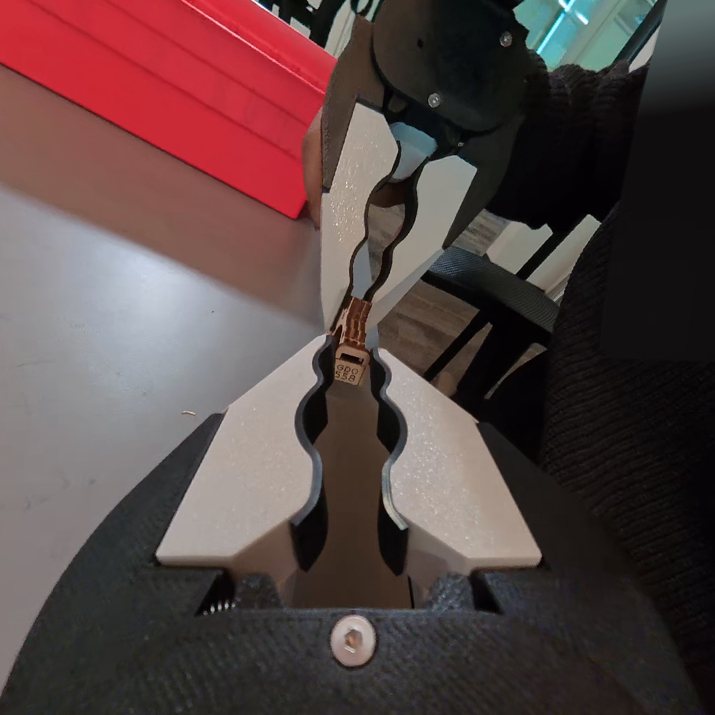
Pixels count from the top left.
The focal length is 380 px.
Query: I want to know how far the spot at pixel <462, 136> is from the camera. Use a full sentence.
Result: The spot at pixel <462, 136> lies at roughly 0.192 m from the camera.
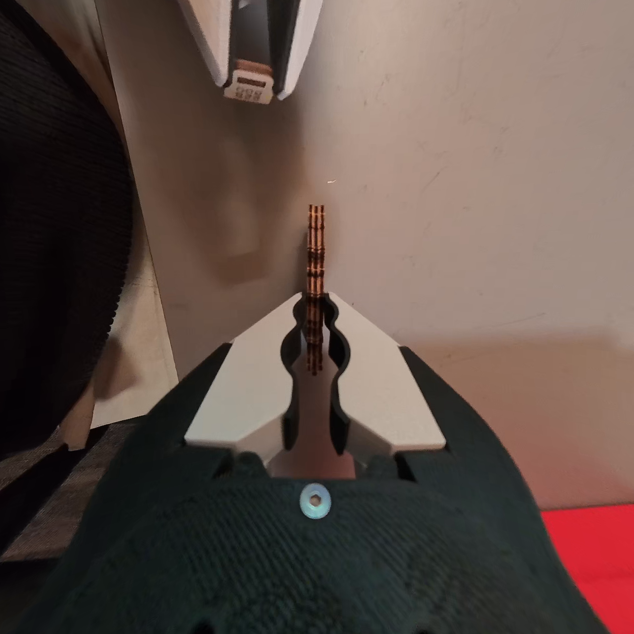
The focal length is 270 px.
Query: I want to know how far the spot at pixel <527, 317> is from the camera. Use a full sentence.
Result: The spot at pixel <527, 317> lies at roughly 0.184 m from the camera.
